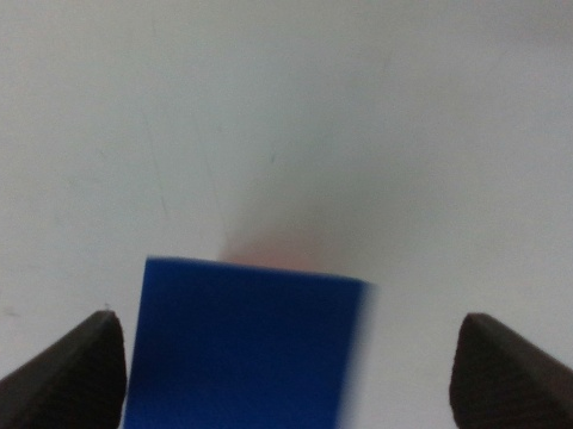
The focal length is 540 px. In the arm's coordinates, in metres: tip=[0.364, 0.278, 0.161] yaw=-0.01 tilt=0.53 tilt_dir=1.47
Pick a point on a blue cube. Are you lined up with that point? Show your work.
Blue cube: at (246, 349)
Going straight down, the gripper lands at: (275, 356)
Gap right in the image ≈ -0.008 m
Gap up in the image ≈ 0.002 m
Image right, in the arm's axes = (cos(yaw), sin(yaw)) = (cos(-0.01), sin(-0.01)) = (1.000, -0.010)
Image up, in the arm's axes = (-sin(yaw), cos(yaw)) = (0.010, 1.000)
Move = gap right * image right + gap up * image up = -0.008 * (1.000, -0.010) + 0.002 * (0.010, 1.000) = (-0.008, 0.002) m
Goal = tip + move = (0.364, 0.278) + (-0.008, 0.002) = (0.356, 0.280) m
Distance to move = sqrt((-0.008)^2 + 0.002^2) = 0.008 m
Lined up (within 0.02 m)? 0.008 < 0.02, so yes
